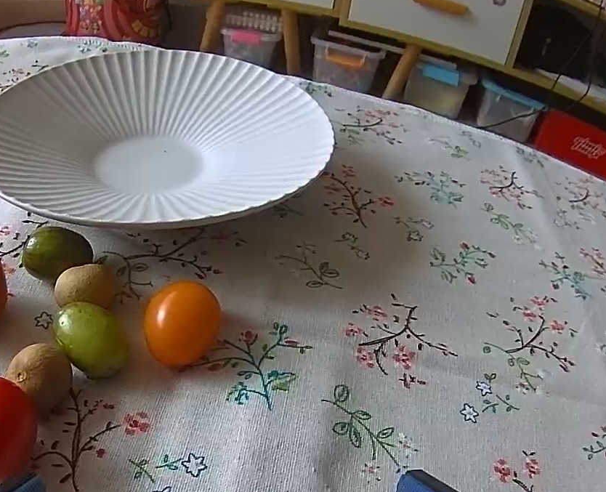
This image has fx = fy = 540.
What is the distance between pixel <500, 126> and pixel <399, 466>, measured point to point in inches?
47.1 inches
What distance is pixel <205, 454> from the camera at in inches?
7.3 inches
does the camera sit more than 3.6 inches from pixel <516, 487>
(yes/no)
yes
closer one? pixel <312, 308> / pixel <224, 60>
pixel <312, 308>
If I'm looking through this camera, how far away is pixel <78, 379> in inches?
7.9 inches
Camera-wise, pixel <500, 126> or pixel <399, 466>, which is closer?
pixel <399, 466>
